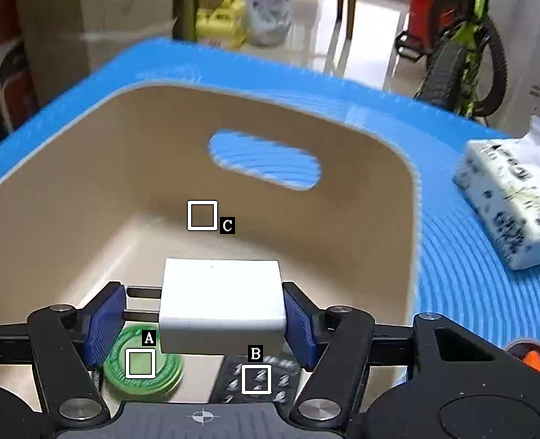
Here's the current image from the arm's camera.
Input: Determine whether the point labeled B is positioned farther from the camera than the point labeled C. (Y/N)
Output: N
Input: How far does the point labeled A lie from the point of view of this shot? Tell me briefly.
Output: 0.220 meters or so.
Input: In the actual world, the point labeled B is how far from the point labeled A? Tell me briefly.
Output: Somewhere around 0.069 meters.
